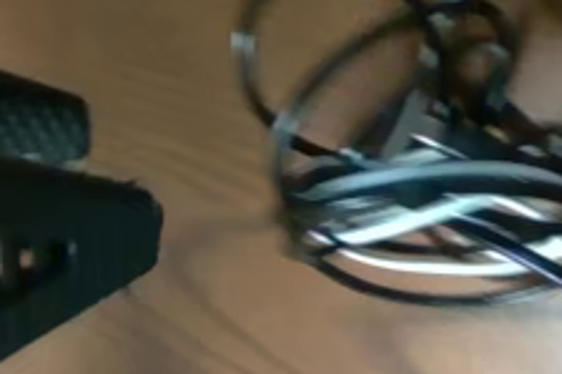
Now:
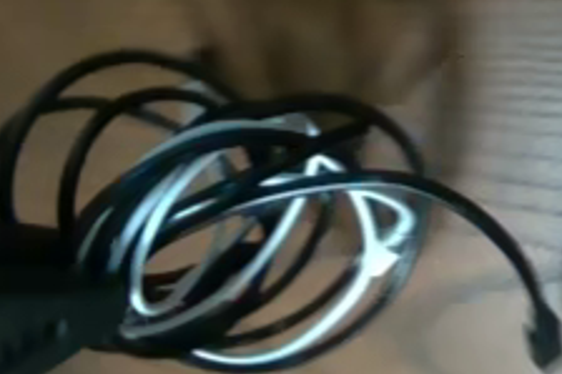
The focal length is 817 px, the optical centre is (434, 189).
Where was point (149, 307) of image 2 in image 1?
moved
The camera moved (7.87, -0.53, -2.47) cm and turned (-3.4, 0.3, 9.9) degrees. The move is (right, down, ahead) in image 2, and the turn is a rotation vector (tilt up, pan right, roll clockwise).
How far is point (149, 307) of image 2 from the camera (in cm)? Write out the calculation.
In image 1: it moved, so can't triangulate
Estimated depth ≈ 20.7 cm
